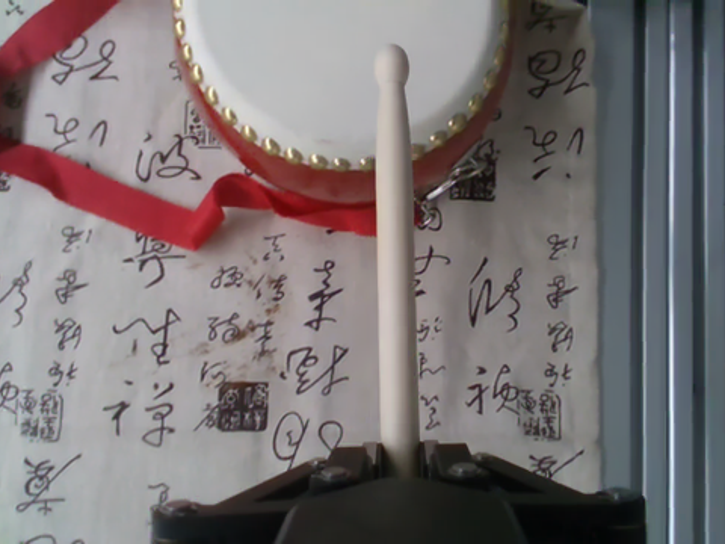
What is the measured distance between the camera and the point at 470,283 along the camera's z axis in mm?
431

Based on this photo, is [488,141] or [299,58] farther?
[488,141]

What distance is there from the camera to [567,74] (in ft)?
1.44

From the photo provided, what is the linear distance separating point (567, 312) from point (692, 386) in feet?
0.31

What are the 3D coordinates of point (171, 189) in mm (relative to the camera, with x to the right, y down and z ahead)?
(-120, -52, 441)

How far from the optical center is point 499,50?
335 millimetres

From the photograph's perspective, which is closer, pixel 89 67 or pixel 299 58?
pixel 299 58

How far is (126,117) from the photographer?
44.5 cm

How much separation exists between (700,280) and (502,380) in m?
0.15

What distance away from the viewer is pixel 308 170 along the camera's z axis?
1.117 feet

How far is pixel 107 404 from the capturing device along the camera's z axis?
43.2 cm

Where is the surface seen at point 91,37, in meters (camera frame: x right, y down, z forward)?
(-0.172, -0.150, 0.450)

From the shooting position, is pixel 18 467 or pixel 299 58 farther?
pixel 18 467

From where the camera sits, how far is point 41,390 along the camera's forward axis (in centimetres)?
43.3

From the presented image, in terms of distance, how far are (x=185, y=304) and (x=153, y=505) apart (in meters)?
0.12

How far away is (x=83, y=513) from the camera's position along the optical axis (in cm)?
42.7

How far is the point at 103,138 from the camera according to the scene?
0.44 metres

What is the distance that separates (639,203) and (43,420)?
0.40 m

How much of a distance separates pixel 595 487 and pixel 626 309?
0.11 m

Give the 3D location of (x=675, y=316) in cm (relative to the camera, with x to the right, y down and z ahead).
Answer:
(20.4, 2.9, 43.3)

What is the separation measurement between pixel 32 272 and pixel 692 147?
0.43m
